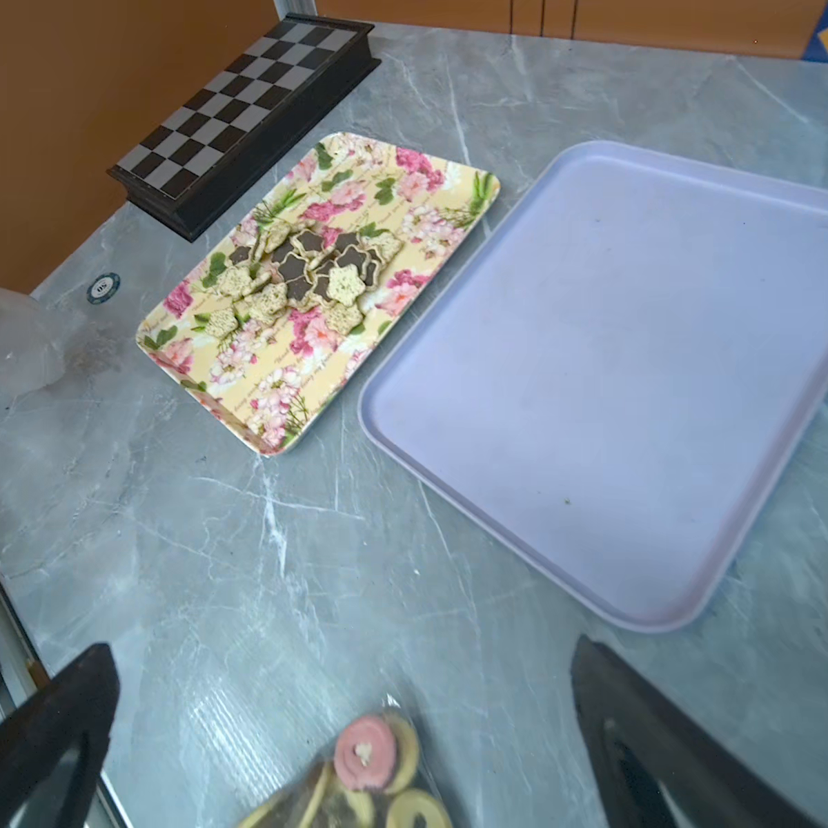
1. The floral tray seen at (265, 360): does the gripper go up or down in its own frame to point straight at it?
Down.
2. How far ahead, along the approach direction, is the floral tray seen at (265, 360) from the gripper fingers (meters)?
About 0.297 meters.
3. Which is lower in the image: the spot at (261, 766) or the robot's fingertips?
The spot at (261, 766).
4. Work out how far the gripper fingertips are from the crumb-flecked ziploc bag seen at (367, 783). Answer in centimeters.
About 16.3 centimeters.
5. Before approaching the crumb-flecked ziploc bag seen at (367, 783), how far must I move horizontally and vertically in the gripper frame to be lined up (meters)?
Right 0.009 meters, then down 0.153 meters.
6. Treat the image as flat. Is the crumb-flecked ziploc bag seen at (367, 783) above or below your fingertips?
Below.
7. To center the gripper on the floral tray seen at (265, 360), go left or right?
Left.
